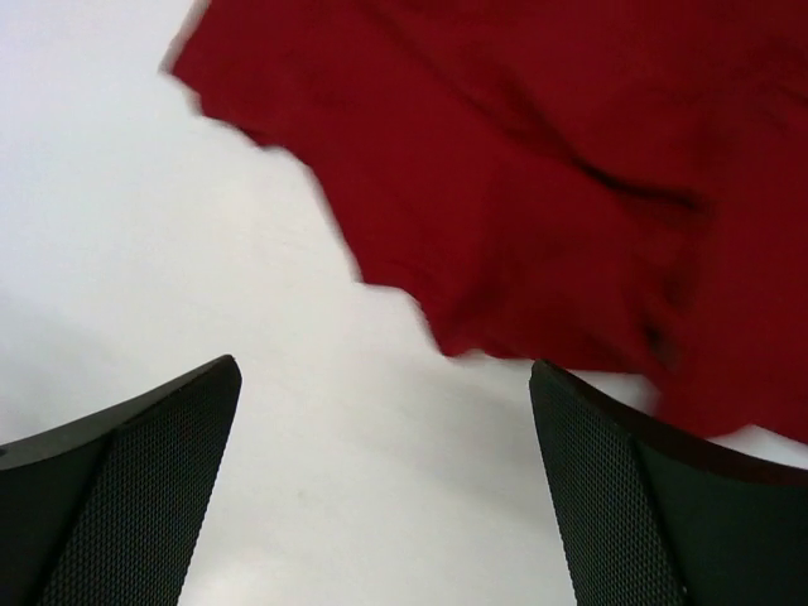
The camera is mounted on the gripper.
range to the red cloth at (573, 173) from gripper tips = 7.5 in
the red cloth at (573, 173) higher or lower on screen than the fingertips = higher
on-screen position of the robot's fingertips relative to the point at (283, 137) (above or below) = below
